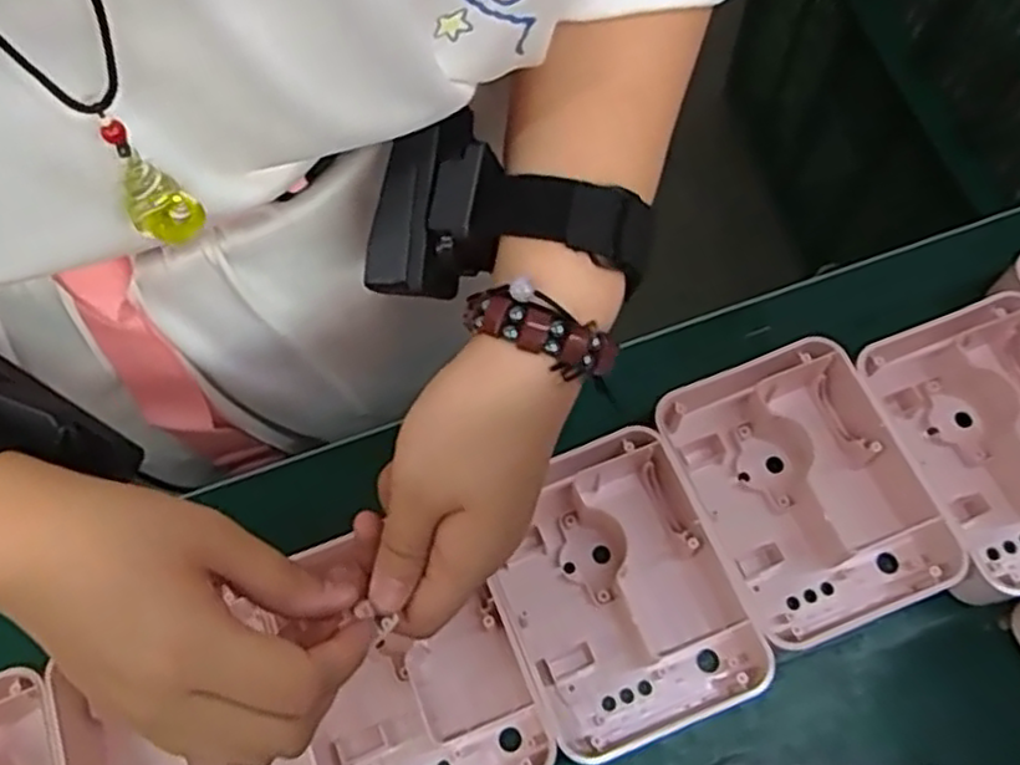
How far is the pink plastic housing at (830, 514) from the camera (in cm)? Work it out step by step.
Opposite edges: (746, 362), (874, 619)
True size ≈ 13.6 cm
Apparent size = √((874 - 746)² + (619 - 362)²) = 287 px
Focal length ≈ 830 px
Distance from the camera = focal length · true size / apparent size = 830 · 13.6 / 287 = 39.3 cm
